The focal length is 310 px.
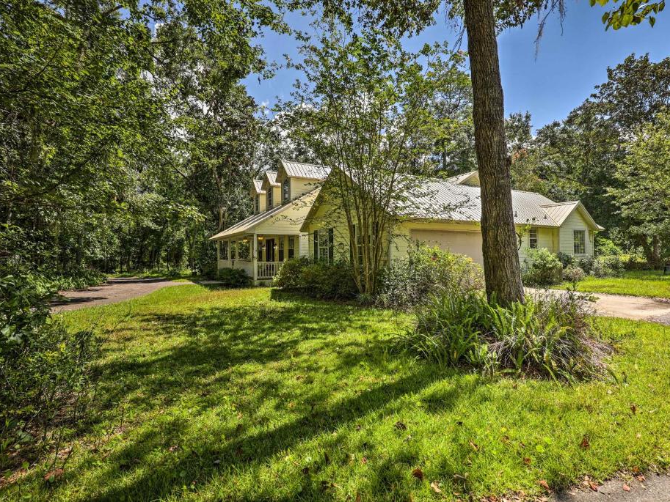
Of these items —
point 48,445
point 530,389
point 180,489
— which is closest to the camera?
point 180,489

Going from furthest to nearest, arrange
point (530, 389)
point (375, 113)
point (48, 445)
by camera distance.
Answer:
point (375, 113), point (530, 389), point (48, 445)

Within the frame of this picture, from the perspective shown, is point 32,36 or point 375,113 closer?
point 32,36

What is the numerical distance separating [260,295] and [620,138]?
31981mm

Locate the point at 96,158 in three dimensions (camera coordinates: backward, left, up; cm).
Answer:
(-508, 376, 147)

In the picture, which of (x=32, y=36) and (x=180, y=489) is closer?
(x=180, y=489)

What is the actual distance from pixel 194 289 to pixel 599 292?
1736 centimetres

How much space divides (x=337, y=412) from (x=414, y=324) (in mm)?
3173

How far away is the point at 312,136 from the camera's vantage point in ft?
31.0

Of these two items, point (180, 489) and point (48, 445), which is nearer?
point (180, 489)

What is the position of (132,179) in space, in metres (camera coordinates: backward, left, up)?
(-7.82, 4.95, 1.77)

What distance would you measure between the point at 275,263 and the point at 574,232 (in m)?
17.8

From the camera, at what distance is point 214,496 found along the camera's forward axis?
221cm

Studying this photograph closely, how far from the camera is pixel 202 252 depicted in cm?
2743

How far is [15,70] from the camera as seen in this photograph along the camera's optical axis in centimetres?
372

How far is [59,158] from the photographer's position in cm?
597

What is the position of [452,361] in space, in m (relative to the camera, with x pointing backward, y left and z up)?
(-4.30, -1.67, -1.57)

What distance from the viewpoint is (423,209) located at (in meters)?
11.2

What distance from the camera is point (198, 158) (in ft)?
21.9

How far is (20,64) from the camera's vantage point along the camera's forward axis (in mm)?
3647

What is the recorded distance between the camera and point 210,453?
107 inches

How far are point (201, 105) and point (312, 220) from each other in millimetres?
14949

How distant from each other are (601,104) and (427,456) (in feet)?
117
